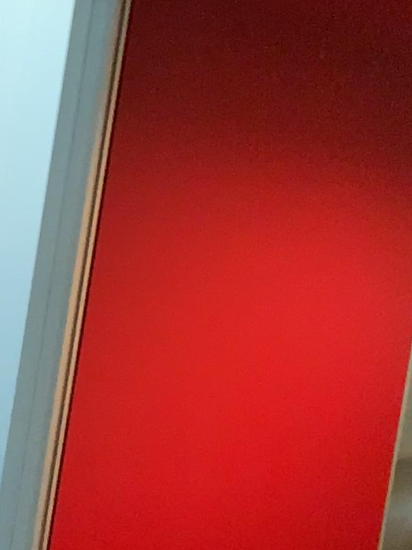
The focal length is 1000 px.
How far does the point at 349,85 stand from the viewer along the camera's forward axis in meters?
1.85

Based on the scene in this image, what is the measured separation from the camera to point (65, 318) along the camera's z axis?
139 cm

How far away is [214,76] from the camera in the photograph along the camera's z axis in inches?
60.2

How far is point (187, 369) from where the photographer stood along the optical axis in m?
1.62

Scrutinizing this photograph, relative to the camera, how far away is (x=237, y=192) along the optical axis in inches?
64.3

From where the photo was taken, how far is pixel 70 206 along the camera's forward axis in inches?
53.6

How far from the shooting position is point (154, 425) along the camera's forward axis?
5.18ft

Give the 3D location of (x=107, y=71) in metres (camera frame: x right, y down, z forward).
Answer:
(-0.14, -0.28, 1.36)

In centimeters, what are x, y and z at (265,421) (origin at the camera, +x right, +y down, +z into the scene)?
(11, 26, 183)

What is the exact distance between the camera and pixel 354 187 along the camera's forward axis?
1.94 metres

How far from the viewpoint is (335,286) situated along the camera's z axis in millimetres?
1951
